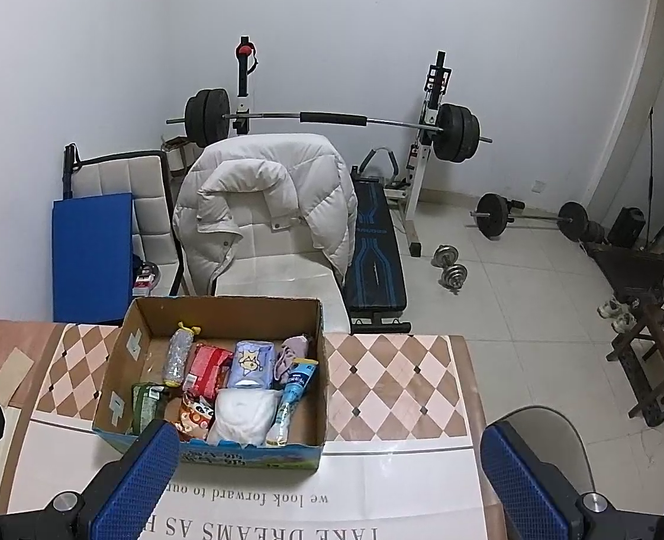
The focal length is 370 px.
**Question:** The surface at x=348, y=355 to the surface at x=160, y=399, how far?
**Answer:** Measured in 3D, the distance from the surface at x=348, y=355 to the surface at x=160, y=399 is 331mm.

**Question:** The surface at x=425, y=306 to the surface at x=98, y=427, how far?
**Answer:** Measured in 3D, the distance from the surface at x=425, y=306 to the surface at x=98, y=427 is 1510mm.

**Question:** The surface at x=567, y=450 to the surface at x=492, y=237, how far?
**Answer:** Measured in 3D, the distance from the surface at x=567, y=450 to the surface at x=492, y=237 is 1974mm.

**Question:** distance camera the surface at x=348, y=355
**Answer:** Seen from the camera, the surface at x=348, y=355 lies at a depth of 638mm.

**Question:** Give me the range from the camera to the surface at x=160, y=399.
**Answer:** The estimated depth of the surface at x=160, y=399 from the camera is 499mm.

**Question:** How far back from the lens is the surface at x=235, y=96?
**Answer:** The surface at x=235, y=96 appears at a camera distance of 1859mm.

